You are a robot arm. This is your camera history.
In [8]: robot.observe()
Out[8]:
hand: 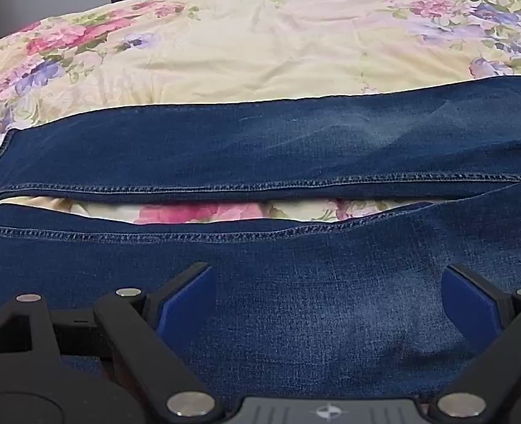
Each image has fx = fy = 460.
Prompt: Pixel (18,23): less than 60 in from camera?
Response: nope

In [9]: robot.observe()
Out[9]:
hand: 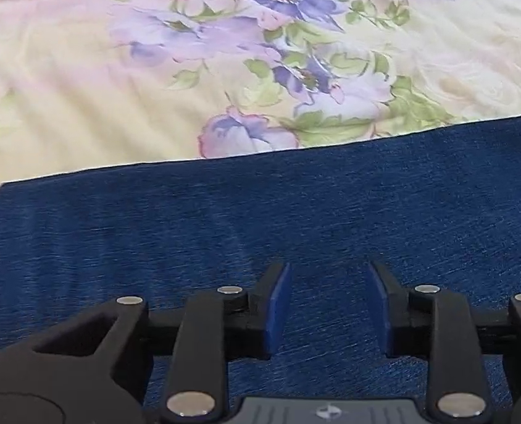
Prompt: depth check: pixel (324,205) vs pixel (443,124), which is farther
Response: pixel (443,124)

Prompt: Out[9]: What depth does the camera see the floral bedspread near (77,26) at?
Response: 13.8 in

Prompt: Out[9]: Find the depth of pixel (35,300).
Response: 8.1 in

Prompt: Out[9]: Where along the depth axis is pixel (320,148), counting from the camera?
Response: 11.2 in

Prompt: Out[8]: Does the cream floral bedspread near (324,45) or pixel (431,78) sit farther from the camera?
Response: the cream floral bedspread near (324,45)

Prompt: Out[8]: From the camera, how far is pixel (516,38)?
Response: 23.7 in

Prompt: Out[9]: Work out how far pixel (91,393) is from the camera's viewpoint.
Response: 2.6 in

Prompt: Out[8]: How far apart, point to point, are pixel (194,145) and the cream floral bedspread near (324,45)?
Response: 11.1 in

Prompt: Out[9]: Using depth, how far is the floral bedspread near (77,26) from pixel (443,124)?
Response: 12.5 in

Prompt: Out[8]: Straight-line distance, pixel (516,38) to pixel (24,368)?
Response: 29.5 in

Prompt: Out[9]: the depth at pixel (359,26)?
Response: 16.1 in

